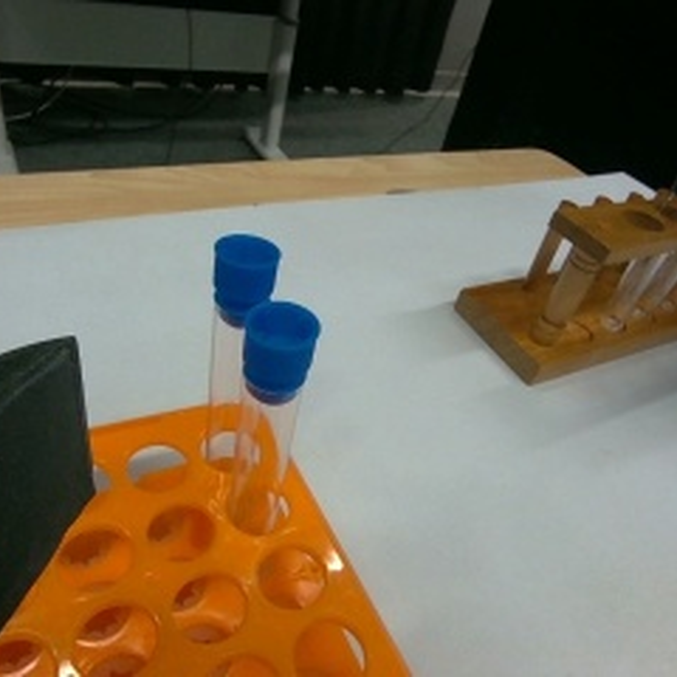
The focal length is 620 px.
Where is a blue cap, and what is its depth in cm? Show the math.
Pixel: (244, 252)
Edge pixels: (215, 279), (275, 279)
Size in the image = 275 - 215 = 60 px
Actual size ≈ 1.4 cm
Distance = focal length * actual size / size in the image = 620 * 1.4 / 60 = 14.5 cm
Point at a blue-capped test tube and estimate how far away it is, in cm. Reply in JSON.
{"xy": [283, 325], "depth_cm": 13.5}
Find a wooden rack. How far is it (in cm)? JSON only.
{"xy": [534, 314], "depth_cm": 34.5}
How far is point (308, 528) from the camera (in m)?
0.174
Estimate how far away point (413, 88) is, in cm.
265.7
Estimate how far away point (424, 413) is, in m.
0.290
